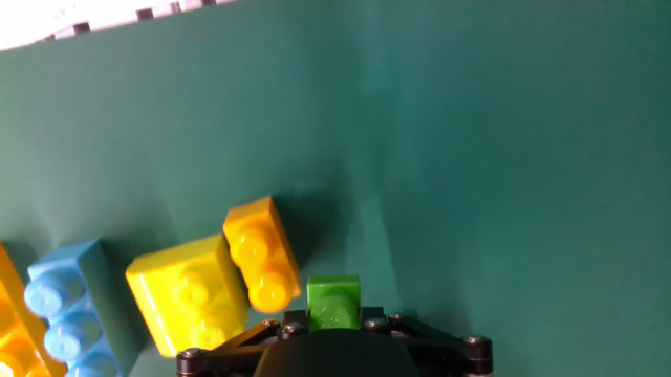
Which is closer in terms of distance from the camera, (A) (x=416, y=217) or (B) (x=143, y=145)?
(B) (x=143, y=145)

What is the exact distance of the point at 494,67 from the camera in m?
0.328

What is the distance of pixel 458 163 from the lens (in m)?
0.345

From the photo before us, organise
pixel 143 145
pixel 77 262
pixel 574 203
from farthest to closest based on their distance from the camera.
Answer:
pixel 574 203
pixel 143 145
pixel 77 262

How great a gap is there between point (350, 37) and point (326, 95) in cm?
4.1

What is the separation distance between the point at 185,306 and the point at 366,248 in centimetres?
13.5

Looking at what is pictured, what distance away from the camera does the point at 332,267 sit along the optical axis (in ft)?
1.170

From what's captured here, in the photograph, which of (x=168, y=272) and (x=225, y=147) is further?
(x=225, y=147)

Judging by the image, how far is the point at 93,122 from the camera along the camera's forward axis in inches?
12.22

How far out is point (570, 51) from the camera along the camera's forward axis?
33.1 cm

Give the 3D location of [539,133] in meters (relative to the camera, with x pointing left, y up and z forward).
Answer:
(-0.145, 0.045, 0.345)

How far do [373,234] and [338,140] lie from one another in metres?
0.075

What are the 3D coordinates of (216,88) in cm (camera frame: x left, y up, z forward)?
(8.1, 7.0, 31.3)

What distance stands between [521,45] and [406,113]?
0.091m

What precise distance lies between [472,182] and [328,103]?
0.398ft

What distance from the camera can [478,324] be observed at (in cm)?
38.4

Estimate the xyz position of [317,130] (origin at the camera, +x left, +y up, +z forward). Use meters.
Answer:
(0.016, 0.045, 0.327)

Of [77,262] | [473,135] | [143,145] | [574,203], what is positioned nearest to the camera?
[77,262]

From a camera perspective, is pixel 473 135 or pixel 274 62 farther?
pixel 473 135

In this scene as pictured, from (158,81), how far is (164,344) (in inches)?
6.86

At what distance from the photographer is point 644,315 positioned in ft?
1.308

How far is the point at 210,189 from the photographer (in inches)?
13.01

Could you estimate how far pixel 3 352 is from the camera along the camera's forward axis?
1.022 ft
